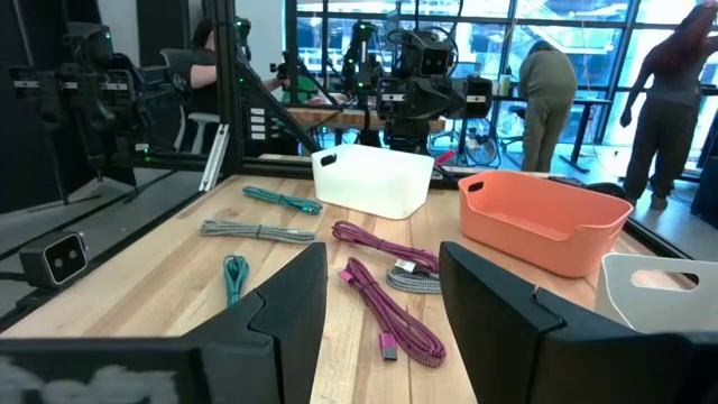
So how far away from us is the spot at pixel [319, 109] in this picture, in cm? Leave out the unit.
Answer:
175.2
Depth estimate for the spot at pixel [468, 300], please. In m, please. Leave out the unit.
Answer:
0.093
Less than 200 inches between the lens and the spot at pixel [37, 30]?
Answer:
Yes.
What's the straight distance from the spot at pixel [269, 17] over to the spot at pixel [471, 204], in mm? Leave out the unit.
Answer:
3186
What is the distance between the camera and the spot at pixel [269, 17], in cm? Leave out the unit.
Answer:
315.9
